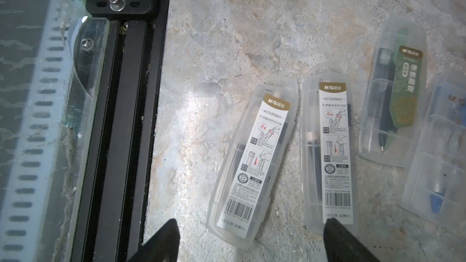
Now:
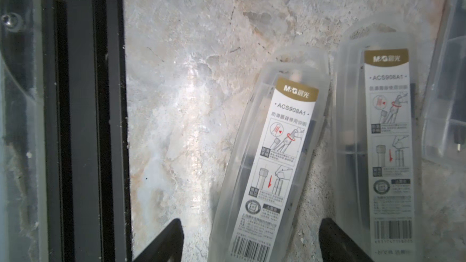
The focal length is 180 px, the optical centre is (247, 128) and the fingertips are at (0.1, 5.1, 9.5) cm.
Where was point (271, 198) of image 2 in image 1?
[256, 173]
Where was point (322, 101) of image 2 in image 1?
[293, 111]
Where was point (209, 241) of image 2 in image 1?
[208, 206]
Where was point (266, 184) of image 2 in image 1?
[253, 163]
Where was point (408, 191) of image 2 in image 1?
[347, 173]
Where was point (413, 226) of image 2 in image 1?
[351, 197]
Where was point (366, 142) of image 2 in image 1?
[320, 138]
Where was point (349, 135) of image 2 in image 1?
[309, 135]
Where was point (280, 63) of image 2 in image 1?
[267, 85]
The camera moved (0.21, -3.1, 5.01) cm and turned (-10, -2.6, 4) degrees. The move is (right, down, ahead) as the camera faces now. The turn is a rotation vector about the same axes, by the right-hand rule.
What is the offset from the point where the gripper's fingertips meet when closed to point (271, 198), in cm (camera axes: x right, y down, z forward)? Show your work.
Same point in image 1: (256, 173)
Lens distortion: small
Without the rotation = (256, 173) rotated by (10, 2.6, -4) degrees = (266, 140)
Disparity in y = 140 - 198 = -58 px
Pixels from centre = 140 - 128 = 12 px
Depth = (focal length * move down - pixels from centre * move ahead) / disparity = (180 * (-3.1) - 12 * 5.01) / (-58) = (-558 - 60.12) / (-58) = -618.12 / (-58) = 10.7 cm
Right of the camera ≈ 1.4 cm
Down from the camera ≈ 3.9 cm
Offset = (right, down, depth) - fingertips = (1.4, 3.9, 10.7) - (0.1, 5.1, 9.5) = (1.3, -1.2, 1.2) cm
Is that point where the fingertips would close? no
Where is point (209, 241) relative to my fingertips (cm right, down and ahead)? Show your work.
Same point in image 1: (208, 206)
Lens distortion: small
Without the rotation = (208, 206) rotated by (10, 2.6, -4) degrees = (223, 173)
Disparity in y = 173 - 241 = -68 px
Pixels from centre = 173 - 128 = 45 px
Depth = (focal length * move down - pixels from centre * move ahead) / disparity = (180 * (-3.1) - 45 * 5.01) / (-68) = (-558 - 225.45) / (-68) = -783.45 / (-68) = 11.5 cm
Right of the camera ≈ -2.4 cm
Down from the camera ≈ 6.8 cm
Offset = (right, down, depth) - fingertips = (-2.4, 6.8, 11.5) - (0.1, 5.1, 9.5) = (-2.5, 1.7, 2.0) cm
Is that point where the fingertips would close? no
